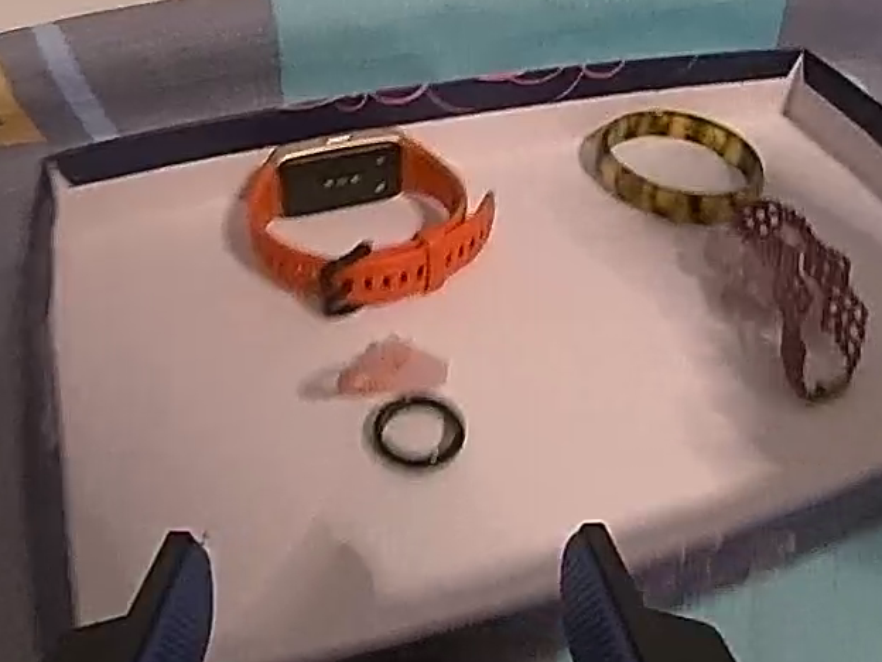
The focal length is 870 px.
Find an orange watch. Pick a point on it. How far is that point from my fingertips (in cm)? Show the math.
Where the fingertips would meet: at (381, 555), depth ~ 13.1 cm
Orange watch: at (363, 166), depth ~ 27.1 cm
Ahead = object depth - fingertip depth = 27.1 - 13.1 = 14.0 cm
Right of the fingertips ~ -0.6 cm
Down from the fingertips ~ -8.6 cm
Total distance = sqrt(ahead**2 + right**2 + down**2) = sqrt(14.0**2 + (-0.6)**2 + (-8.6)**2) = 16.4 cm
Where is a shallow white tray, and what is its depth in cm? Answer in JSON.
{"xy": [607, 395], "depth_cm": 22.1}
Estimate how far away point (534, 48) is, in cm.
35.8
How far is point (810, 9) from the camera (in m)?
0.39
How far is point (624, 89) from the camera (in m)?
0.31
